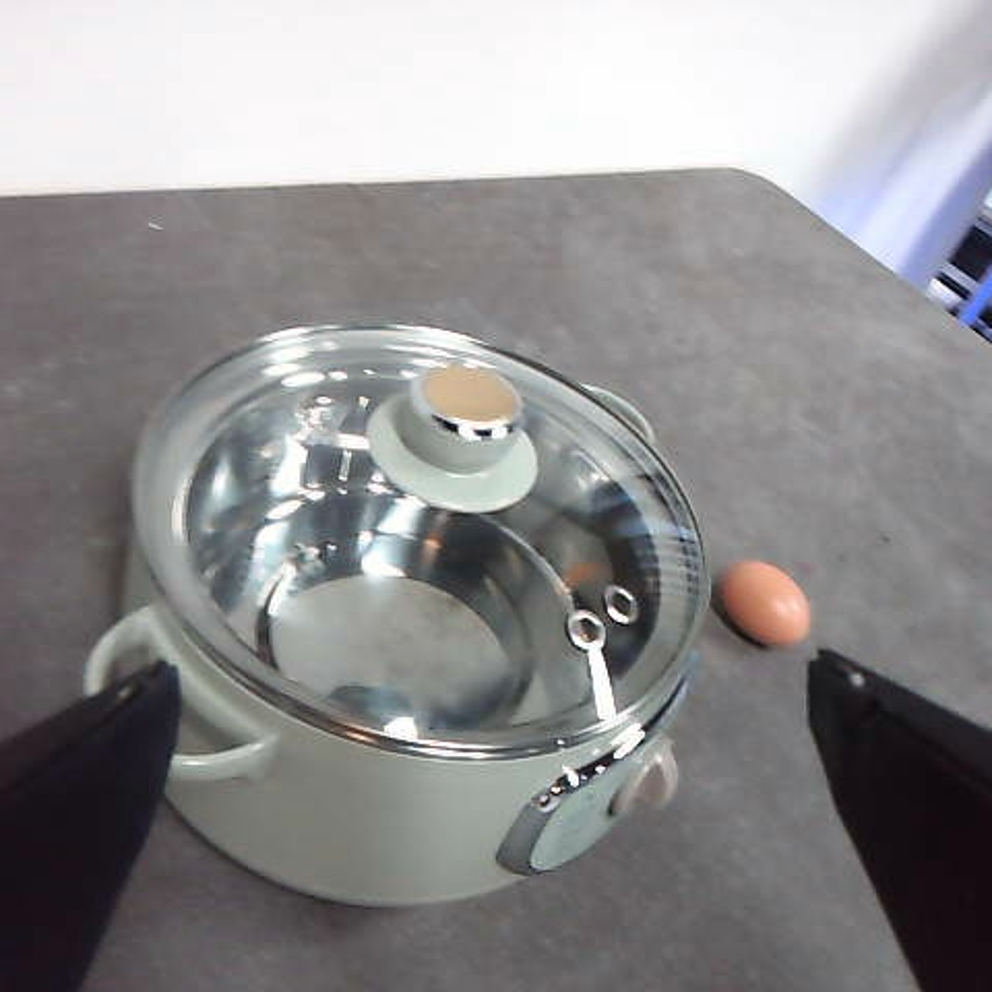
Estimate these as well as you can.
Is the pot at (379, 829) further left than the gripper is? Write 1 for yes and 0 for no.
1
The pot — how far ahead of the fingertips along the approach axis?
That'd be 6.3in.
